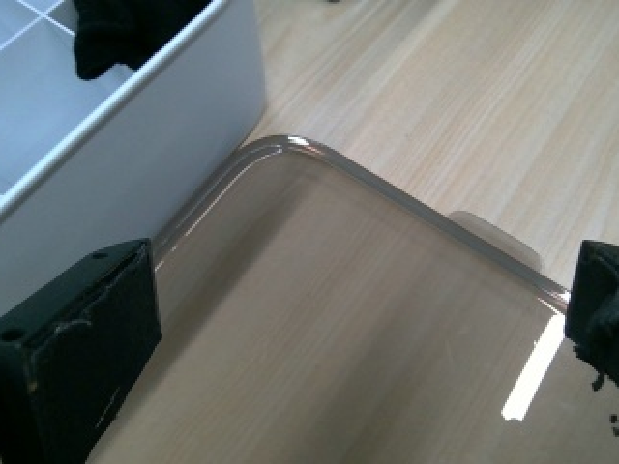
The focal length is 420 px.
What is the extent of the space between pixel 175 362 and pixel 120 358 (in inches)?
3.89

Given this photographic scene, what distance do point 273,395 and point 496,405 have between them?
0.273 ft

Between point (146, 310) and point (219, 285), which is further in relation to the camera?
point (219, 285)

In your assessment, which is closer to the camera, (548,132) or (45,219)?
(45,219)

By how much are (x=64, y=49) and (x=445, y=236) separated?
0.182 meters

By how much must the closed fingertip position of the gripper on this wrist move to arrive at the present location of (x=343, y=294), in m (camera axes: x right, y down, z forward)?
(0.001, 0.018, 0.060)

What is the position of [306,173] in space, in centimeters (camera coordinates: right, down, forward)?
(-0.1, -2.8, 19.7)

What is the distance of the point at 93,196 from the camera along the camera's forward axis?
136 mm

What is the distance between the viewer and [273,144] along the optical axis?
20.3 centimetres

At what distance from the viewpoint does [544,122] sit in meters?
0.198

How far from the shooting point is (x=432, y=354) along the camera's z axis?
162mm

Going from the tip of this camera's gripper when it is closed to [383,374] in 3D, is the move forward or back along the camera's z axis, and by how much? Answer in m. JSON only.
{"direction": "forward", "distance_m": 0.047}

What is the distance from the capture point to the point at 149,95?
0.432 feet

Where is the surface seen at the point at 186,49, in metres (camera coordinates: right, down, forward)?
(-0.039, -0.058, 0.134)

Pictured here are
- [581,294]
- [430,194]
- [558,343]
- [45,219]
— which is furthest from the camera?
[430,194]

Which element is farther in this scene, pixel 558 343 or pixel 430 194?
pixel 430 194

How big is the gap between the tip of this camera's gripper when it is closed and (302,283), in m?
0.067

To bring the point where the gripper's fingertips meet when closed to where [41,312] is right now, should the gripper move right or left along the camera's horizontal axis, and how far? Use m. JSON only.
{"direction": "left", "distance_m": 0.053}

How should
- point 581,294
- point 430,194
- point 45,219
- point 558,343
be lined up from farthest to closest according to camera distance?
1. point 430,194
2. point 558,343
3. point 45,219
4. point 581,294

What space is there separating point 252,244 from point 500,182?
11.5 cm

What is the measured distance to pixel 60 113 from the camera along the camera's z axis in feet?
0.645

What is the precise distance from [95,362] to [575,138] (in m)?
0.214

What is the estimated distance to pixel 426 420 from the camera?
0.503ft

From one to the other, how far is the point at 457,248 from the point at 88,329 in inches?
5.82

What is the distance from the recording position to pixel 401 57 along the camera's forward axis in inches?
8.65

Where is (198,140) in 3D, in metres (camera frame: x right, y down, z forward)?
(-0.045, -0.037, 0.170)

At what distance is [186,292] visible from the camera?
0.587ft
